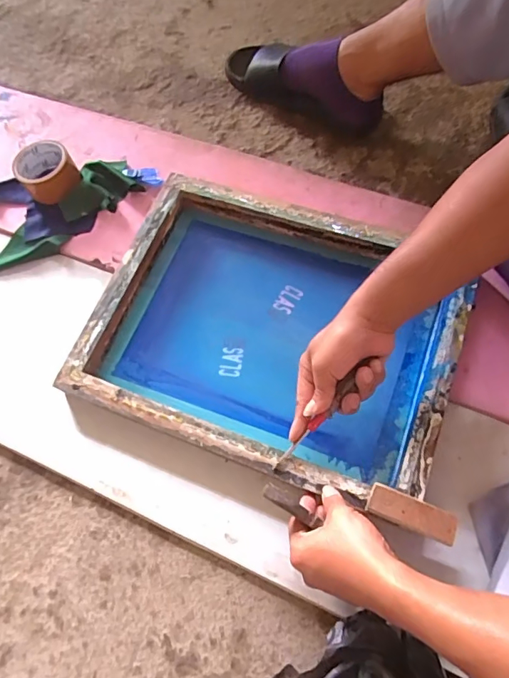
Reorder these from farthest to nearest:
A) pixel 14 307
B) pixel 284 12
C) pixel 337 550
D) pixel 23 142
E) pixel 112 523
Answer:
pixel 284 12
pixel 23 142
pixel 14 307
pixel 112 523
pixel 337 550

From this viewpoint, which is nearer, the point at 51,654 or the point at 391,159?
the point at 51,654

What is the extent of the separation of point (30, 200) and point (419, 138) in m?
0.619

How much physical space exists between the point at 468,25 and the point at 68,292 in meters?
0.607

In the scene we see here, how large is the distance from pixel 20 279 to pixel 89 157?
0.234 m

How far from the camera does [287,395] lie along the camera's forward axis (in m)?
0.594

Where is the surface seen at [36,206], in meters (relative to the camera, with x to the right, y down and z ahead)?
(-0.334, -0.204, 0.722)

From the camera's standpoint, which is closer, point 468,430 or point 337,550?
point 337,550

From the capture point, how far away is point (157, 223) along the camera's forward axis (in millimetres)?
662

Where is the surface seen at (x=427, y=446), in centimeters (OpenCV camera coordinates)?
(19.2, 12.0, 52.2)

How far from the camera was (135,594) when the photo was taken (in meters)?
0.534

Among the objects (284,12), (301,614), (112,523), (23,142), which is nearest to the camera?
(301,614)

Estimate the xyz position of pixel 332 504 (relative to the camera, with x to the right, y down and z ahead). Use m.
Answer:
(0.081, 0.172, 0.488)

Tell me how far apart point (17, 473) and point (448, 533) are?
51.2cm

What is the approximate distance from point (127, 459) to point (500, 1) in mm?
648

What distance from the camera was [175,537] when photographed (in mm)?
553

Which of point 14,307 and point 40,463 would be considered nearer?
point 40,463

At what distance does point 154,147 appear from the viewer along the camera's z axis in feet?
2.501

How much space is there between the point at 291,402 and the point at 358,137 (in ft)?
1.499

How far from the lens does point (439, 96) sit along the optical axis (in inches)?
30.62

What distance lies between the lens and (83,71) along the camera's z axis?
875mm

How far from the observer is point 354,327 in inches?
19.14

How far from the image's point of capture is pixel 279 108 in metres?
0.771
